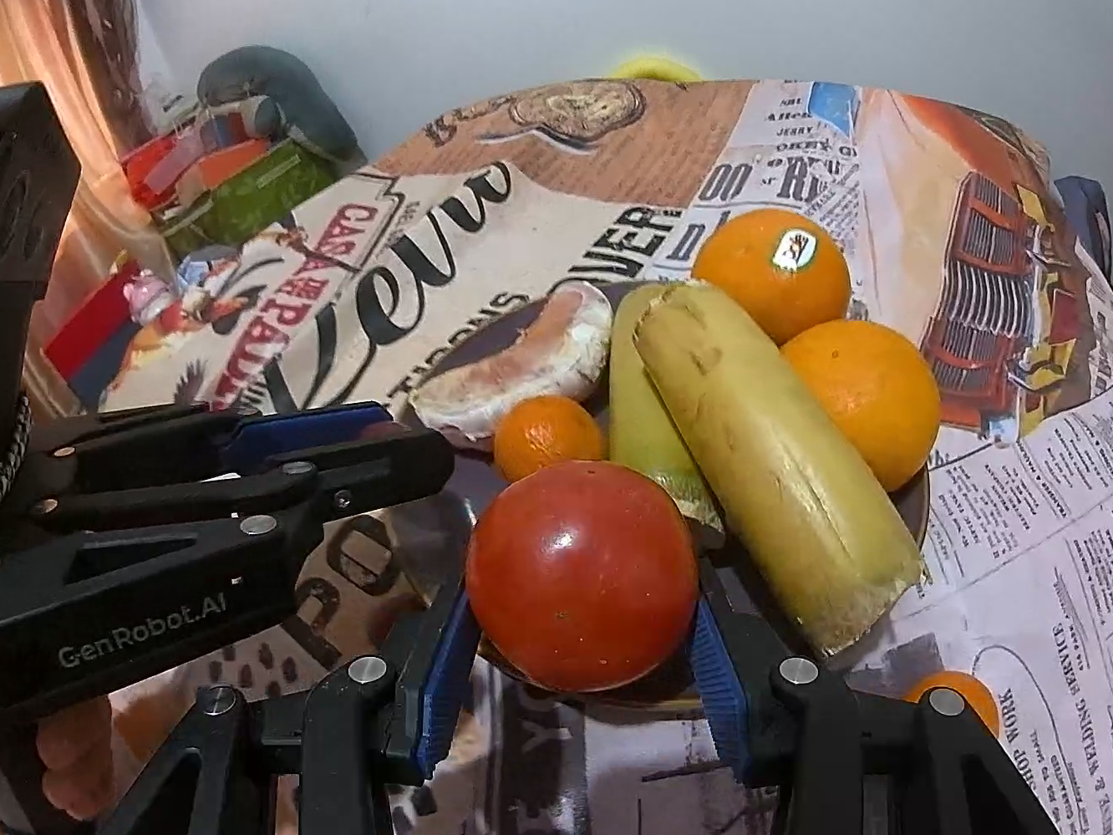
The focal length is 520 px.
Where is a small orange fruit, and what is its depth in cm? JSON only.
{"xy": [542, 430], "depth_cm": 15.8}
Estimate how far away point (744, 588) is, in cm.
14.6
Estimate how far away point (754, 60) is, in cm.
87.7
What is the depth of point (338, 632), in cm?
16.6
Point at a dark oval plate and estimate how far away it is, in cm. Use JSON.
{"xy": [431, 532], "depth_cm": 15.7}
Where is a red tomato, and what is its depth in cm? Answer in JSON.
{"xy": [580, 558], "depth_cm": 8.9}
